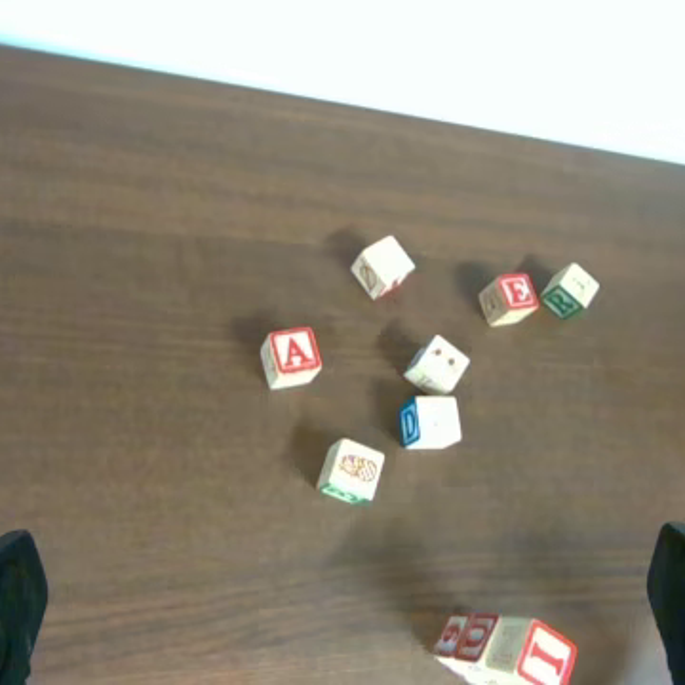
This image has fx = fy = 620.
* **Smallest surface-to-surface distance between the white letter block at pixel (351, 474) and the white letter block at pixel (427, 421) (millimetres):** 30 mm
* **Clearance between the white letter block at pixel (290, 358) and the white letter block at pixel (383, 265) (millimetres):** 72 mm
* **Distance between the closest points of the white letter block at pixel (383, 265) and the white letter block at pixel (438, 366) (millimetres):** 49 mm
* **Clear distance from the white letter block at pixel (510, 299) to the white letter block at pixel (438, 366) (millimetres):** 62 mm
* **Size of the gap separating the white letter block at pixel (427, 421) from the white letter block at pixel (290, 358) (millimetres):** 67 mm
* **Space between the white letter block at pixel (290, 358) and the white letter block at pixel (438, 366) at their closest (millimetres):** 67 mm
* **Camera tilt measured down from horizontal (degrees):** 61°
